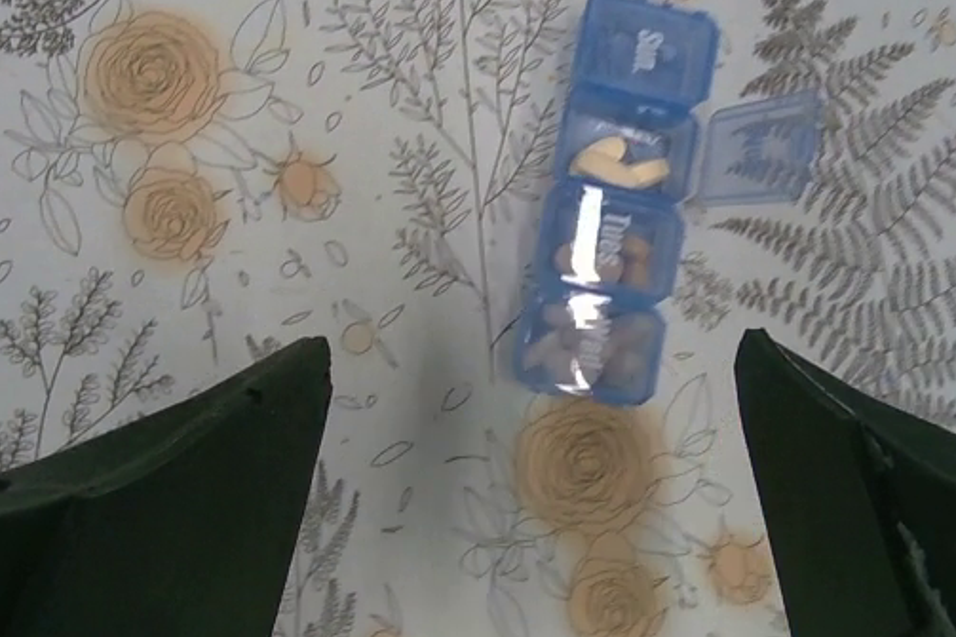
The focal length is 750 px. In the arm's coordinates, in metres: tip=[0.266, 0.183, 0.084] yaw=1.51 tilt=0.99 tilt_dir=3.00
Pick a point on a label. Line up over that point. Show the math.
Label: at (647, 40)
Going straight down, the gripper lands at: (512, 352)
Gap right in the image ≈ 0.037 m
Gap up in the image ≈ 0.087 m
Image right, in the arm's axes = (cos(yaw), sin(yaw)) = (cos(1.51), sin(1.51)) = (0.061, 0.998)
Image up, in the arm's axes = (-sin(yaw), cos(yaw)) = (-0.998, 0.061)
Move = gap right × image right + gap up × image up = 0.037 × (0.061, 0.998) + 0.087 × (-0.998, 0.061) = (-0.085, 0.042) m
Target = tip + move = (0.266, 0.183) + (-0.085, 0.042) = (0.181, 0.225) m
Distance to move = √((-0.085)² + 0.042²) = 0.095 m
Lined up already (within 0.02 m)? 0.095 ≥ 0.02, so no
